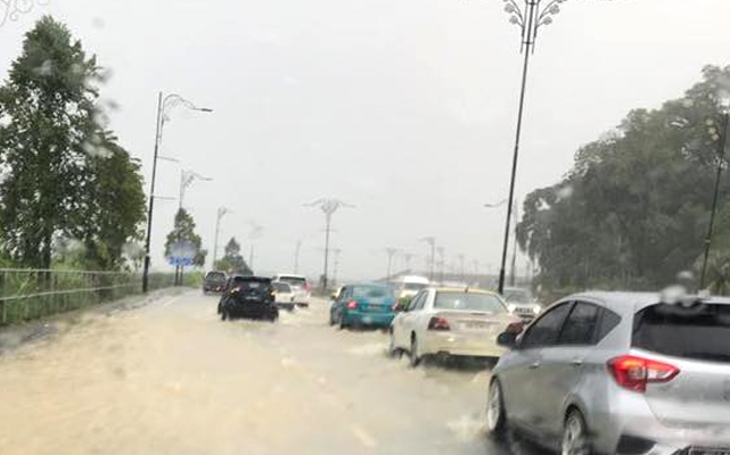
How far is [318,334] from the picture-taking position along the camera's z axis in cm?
2634

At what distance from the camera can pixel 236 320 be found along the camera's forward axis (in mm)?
31982

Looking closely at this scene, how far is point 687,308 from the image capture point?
7224 millimetres

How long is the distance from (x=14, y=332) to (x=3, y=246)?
8.66 metres

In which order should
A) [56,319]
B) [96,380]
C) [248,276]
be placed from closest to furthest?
[96,380], [56,319], [248,276]

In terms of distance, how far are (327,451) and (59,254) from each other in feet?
85.8

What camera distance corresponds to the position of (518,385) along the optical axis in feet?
29.4

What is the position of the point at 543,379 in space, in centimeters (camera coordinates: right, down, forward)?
(142, 121, 827)

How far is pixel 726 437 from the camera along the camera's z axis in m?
6.64

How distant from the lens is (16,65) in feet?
102

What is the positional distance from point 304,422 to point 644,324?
4.16 metres

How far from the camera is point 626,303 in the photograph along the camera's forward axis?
748 centimetres

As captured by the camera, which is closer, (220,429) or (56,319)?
(220,429)

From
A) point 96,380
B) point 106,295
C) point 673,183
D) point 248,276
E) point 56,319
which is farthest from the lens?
point 673,183

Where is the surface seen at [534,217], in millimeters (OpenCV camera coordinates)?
(8121, -462, 49910)

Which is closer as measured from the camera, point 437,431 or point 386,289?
point 437,431

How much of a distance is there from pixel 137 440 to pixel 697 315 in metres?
4.61

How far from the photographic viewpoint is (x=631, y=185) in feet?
163

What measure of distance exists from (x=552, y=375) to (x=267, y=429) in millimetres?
2968

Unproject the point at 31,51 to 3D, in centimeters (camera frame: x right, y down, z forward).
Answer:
(-1010, -533, 3140)

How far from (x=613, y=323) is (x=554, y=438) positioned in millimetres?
1084

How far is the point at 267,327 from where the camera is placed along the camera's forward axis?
29089 mm

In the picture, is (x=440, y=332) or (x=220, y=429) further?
(x=440, y=332)
